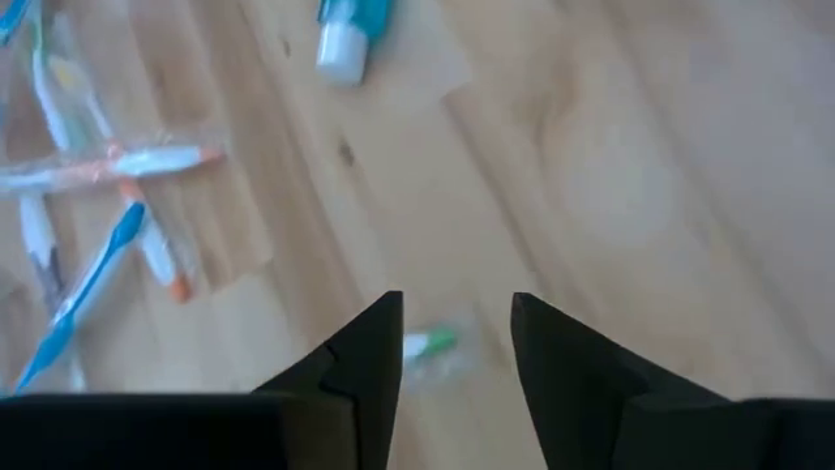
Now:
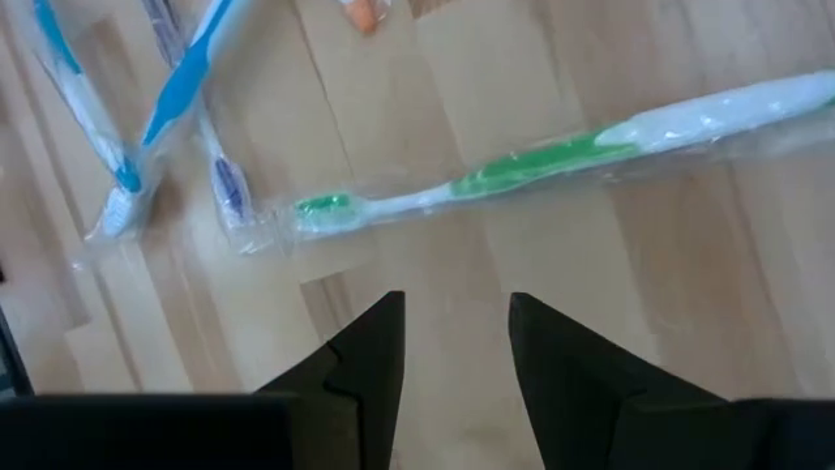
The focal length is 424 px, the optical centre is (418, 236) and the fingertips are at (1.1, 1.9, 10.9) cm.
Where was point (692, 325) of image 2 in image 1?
out of view
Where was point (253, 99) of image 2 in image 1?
[109, 348]
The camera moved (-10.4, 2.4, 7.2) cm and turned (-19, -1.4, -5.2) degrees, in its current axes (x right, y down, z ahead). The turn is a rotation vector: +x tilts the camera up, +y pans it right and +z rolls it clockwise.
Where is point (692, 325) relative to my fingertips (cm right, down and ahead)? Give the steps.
In image 1: out of view, so can't triangulate
Depth by eye ≈ 13.7 cm
Right of the camera = (x − centre x) × depth / focal length = (692 − 418) × 13.7 / 424 = 8.9 cm
Down from the camera = (y − centre y) × depth / focal length = (325 − 236) × 13.7 / 424 = 2.9 cm
From the fingertips = (right, down, depth) − fingertips = (8.9, 2.9, 13.7) − (1.1, 1.9, 10.9) = (7.8, 1.0, 2.8) cm
If I closed now, would that point be between the fingertips? no
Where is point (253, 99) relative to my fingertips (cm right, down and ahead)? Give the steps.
In image 1: (109, 348)
Lens distortion: small
With the camera's turn undone = (109, 348) rotated by (19, 1.4, 5.2) degrees = (128, 178)
Shift in x = 128 − 253 = -125 px
Pixels from centre = 128 − 418 = -290 px
Depth = (focal length × move right − pixels from centre × move ahead) / shift = (424 × (-10.4) − (-290) × 7.2) / (-125) = (-4409.6 − (-2088)) / (-125) = -2321.6 / (-125) = 18.6 cm
Right of the camera = (x − centre x) × depth / focal length = (253 − 418) × 18.6 / 424 = -7.2 cm
Down from the camera = (y − centre y) × depth / focal length = (99 − 236) × 18.6 / 424 = -6.0 cm
From the fingertips = (right, down, depth) − fingertips = (-7.2, -6.0, 18.6) − (1.1, 1.9, 10.9) = (-8.3, -7.9, 7.7) cm
If I closed now, would that point be between the fingertips? no
